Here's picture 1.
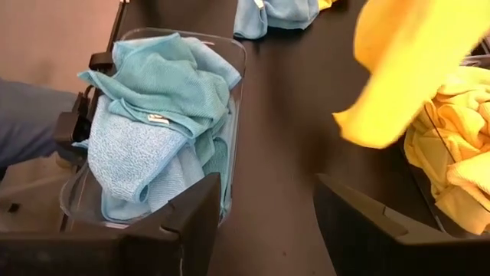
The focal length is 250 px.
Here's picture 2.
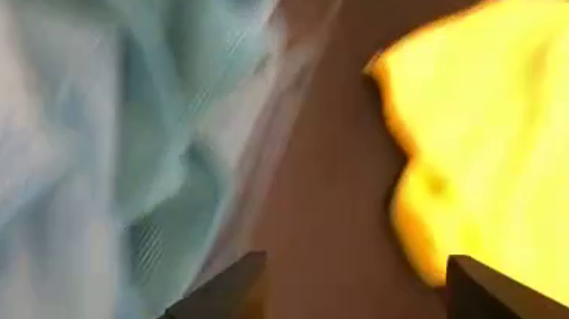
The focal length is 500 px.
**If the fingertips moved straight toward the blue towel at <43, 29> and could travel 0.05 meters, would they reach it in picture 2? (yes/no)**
no

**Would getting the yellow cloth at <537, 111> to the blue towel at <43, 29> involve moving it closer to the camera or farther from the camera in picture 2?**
closer

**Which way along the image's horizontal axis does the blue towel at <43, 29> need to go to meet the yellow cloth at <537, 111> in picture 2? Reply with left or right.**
right

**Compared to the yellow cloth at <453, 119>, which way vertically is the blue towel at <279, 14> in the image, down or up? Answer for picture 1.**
up

